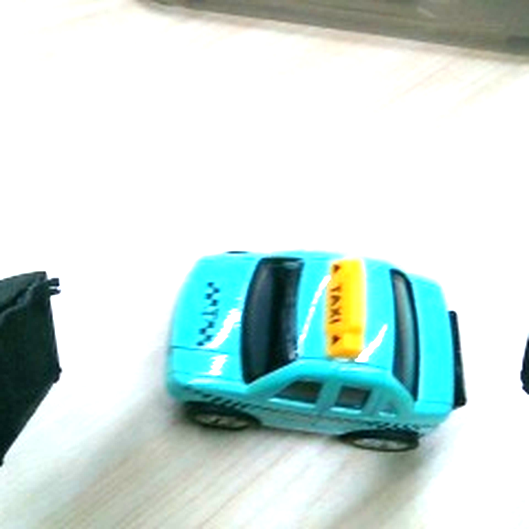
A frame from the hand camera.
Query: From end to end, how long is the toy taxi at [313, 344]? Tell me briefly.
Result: I make the toy taxi at [313, 344] about 67 millimetres.
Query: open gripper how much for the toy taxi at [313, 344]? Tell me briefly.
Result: I'd estimate 42 millimetres.
